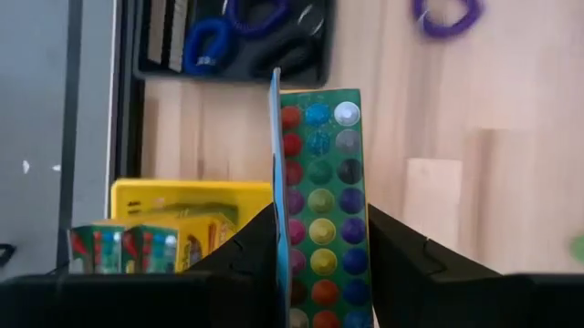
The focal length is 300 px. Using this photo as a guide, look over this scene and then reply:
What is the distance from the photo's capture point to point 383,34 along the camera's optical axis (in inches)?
9.76

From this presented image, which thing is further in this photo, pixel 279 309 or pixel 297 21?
pixel 297 21

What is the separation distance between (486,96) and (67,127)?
61.15 inches

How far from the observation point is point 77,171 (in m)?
1.27

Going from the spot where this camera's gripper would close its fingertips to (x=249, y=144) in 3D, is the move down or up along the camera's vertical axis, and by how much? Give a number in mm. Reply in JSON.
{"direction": "up", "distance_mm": 39}

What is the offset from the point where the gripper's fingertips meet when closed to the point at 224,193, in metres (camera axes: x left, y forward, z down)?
(0.068, 0.133, 0.003)

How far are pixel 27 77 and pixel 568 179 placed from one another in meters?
1.83

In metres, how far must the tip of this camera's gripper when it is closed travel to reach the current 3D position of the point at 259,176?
0.17

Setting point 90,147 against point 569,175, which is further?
point 90,147

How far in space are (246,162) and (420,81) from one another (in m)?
0.17

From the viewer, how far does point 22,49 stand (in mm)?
1320

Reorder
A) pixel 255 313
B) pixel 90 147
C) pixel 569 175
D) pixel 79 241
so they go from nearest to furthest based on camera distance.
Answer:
pixel 255 313 → pixel 79 241 → pixel 569 175 → pixel 90 147

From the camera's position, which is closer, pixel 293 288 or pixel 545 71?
pixel 293 288

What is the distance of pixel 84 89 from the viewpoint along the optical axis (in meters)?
1.26

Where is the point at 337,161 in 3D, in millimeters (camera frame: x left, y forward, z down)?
(-12, 82, -1)

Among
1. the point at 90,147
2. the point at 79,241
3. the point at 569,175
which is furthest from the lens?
the point at 90,147

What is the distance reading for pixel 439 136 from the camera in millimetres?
240

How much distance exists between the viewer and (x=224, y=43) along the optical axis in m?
0.26

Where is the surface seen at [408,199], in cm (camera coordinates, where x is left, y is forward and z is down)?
(-9.5, 24.6, 2.7)

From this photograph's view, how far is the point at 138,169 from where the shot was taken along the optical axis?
0.29 meters

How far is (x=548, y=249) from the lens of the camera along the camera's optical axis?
22.6 cm

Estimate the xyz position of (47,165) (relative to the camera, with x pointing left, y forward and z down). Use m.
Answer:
(1.092, 1.295, -0.005)

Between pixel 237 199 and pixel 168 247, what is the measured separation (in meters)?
0.08

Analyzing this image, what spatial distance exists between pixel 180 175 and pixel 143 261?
118mm

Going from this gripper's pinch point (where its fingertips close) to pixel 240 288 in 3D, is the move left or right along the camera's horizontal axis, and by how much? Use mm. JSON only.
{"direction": "left", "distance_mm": 20}

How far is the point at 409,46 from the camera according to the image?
24.4 centimetres

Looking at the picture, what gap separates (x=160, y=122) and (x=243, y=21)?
12.5cm
